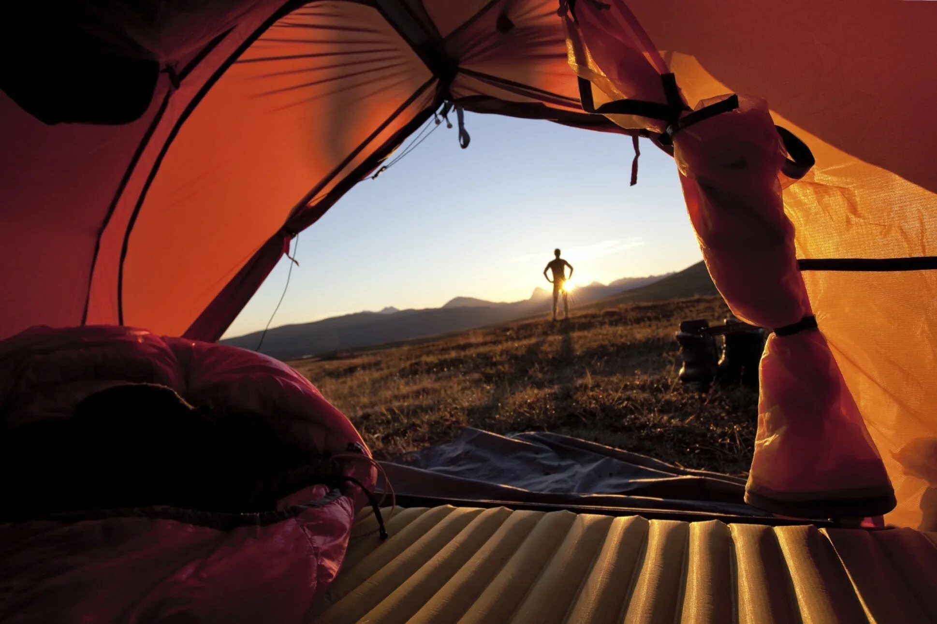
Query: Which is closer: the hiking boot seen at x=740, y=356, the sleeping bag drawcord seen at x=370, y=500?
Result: the sleeping bag drawcord
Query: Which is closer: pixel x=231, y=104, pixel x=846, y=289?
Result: pixel x=846, y=289
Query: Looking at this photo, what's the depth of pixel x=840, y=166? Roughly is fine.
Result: 1091 mm
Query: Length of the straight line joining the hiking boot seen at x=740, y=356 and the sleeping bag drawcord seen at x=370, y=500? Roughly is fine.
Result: 1235 mm
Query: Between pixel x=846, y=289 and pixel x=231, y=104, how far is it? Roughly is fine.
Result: 1347 mm
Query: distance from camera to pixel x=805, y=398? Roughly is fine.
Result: 1037 mm
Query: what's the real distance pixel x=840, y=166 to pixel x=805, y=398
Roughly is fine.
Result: 388 mm
